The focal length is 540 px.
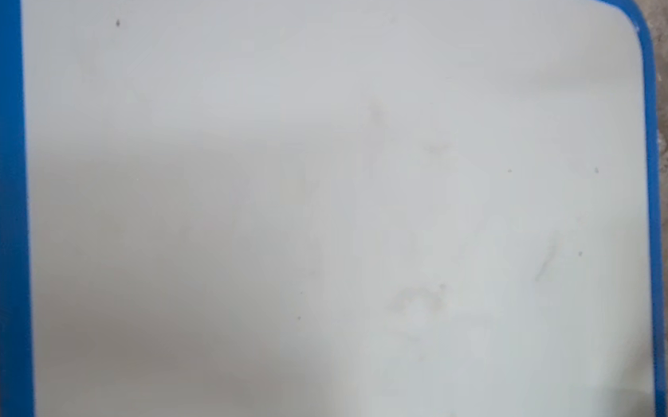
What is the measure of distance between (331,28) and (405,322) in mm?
72

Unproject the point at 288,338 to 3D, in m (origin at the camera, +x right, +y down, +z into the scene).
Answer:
(-0.011, 0.028, 0.121)

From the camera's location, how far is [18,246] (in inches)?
3.51

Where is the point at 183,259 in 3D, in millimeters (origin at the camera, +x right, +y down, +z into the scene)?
(-32, 10, 108)

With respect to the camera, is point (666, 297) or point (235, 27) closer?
point (235, 27)

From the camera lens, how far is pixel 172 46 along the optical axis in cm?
11.3

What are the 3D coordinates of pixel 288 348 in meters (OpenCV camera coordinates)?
(-0.011, 0.031, 0.121)

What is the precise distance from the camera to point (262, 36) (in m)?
0.126

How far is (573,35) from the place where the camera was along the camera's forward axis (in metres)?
0.200

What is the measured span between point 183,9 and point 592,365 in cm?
16.3

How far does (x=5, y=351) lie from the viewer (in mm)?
85

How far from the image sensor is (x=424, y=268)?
0.148 meters

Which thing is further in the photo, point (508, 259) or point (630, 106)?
point (630, 106)

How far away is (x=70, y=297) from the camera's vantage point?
94mm

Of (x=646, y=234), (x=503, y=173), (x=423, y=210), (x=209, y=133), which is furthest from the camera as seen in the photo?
(x=646, y=234)

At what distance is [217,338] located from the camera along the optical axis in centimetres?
11.0

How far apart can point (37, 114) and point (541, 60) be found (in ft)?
0.497

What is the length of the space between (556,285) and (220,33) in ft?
0.416

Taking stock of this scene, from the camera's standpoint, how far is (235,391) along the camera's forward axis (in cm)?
11.1

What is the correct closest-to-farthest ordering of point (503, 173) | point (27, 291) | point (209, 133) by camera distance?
point (27, 291) → point (209, 133) → point (503, 173)

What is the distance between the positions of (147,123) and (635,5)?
0.625 feet

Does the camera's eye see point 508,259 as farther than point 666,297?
No

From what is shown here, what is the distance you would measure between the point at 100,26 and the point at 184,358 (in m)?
0.064
